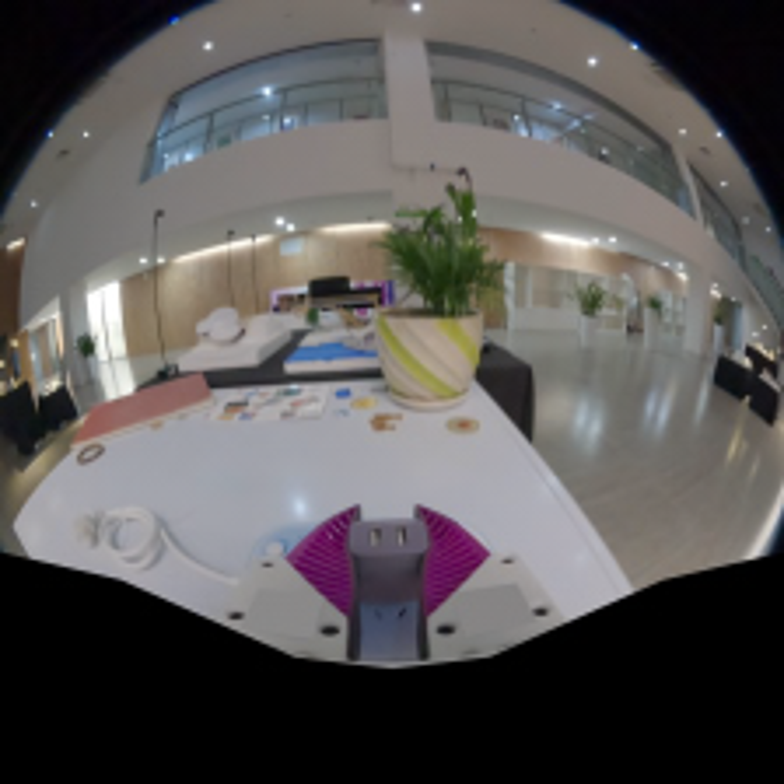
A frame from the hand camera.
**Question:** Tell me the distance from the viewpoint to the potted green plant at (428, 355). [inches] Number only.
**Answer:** 17.1

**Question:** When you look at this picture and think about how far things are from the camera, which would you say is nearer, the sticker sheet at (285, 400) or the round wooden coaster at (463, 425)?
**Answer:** round wooden coaster

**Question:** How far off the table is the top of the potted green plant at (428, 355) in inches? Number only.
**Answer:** 13.6

